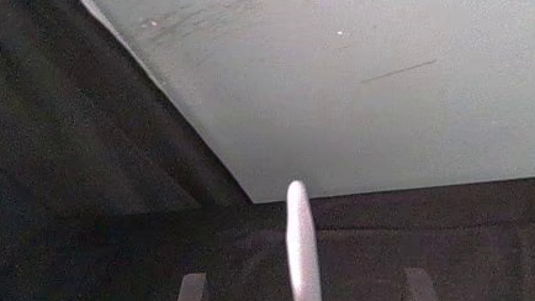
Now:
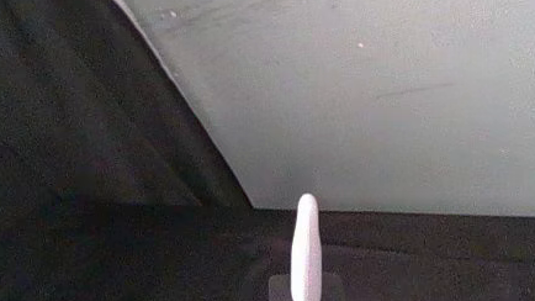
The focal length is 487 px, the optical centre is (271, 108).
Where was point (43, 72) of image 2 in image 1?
[32, 94]
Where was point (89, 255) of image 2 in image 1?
[92, 269]
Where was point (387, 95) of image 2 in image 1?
[372, 80]
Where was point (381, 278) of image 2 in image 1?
[372, 256]
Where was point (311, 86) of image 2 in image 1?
[297, 80]
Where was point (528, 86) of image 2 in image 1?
[508, 55]
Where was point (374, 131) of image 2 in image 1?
[364, 117]
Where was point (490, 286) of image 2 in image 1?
[477, 251]
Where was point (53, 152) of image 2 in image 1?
[50, 172]
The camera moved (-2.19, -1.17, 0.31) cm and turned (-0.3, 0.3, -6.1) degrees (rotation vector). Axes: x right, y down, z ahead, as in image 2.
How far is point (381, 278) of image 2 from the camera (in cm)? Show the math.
In image 1: (372, 256)
Lens distortion: small
With the camera's turn undone = (372, 256) rotated by (0.3, -0.3, 6.1) degrees = (353, 263)
Parallax in x = 353 - 381 = -28 px
Pixels from centre = 353 - 271 = 82 px
Depth = (focal length * move right - pixels from centre * move ahead) / parallax = (487 * (-2.19) - 82 * 0.31) / (-28) = (-1066.53 - 25.42) / (-28) = -1091.95 / (-28) = 39.0 cm
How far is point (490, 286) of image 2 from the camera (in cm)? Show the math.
In image 1: (477, 251)
Lens distortion: small
With the camera's turn undone = (477, 251) rotated by (0.3, -0.3, 6.1) degrees = (458, 269)
Parallax in x = 458 - 490 = -32 px
Pixels from centre = 458 - 271 = 187 px
Depth = (focal length * move right - pixels from centre * move ahead) / parallax = (487 * (-2.19) - 187 * 0.31) / (-32) = (-1066.53 - 57.97) / (-32) = -1124.5 / (-32) = 35.1 cm
